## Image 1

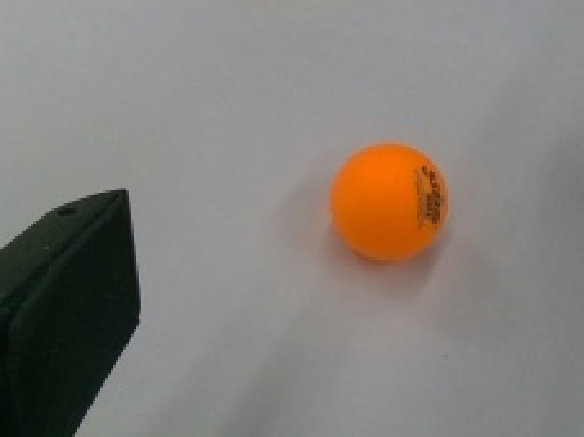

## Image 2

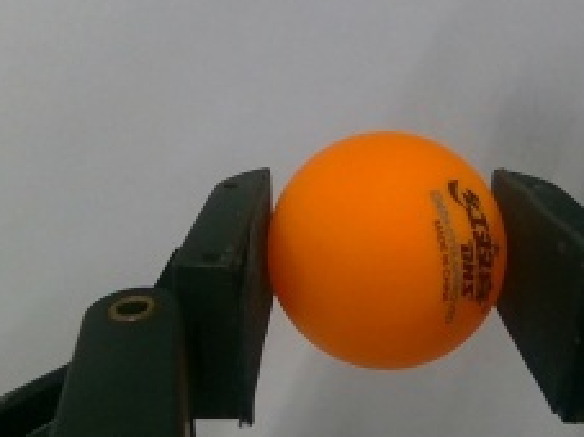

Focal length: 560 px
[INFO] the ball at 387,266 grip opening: 0.037 m.
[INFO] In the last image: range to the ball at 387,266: 0.078 m.
